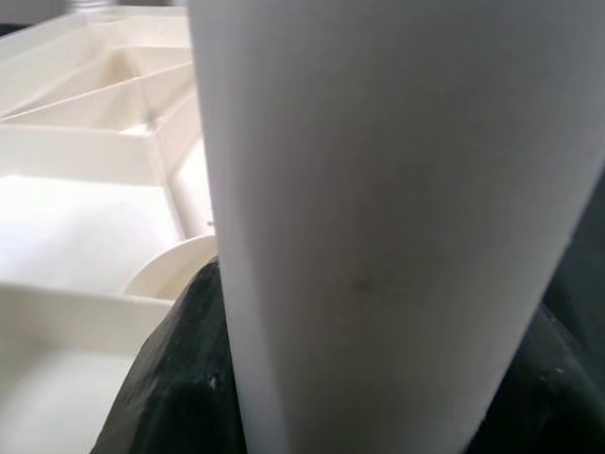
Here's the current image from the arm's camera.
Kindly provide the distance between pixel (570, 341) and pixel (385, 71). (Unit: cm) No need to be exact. 5
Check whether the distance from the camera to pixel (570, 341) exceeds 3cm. yes
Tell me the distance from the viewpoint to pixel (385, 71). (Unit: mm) 45
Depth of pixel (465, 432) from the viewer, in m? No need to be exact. 0.06
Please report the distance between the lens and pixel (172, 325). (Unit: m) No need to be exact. 0.06
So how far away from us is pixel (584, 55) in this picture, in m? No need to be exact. 0.04
